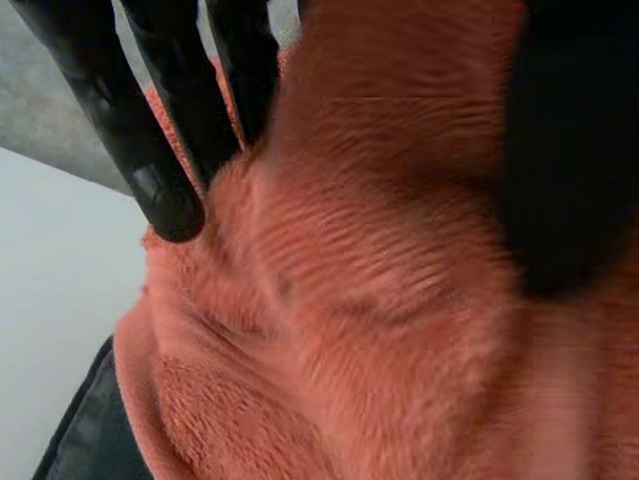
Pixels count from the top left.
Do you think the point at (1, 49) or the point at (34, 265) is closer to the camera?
point at (34, 265)
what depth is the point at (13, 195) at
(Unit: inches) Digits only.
15.9
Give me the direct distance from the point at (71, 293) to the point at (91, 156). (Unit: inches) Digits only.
7.0
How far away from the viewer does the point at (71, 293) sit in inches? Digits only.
13.6
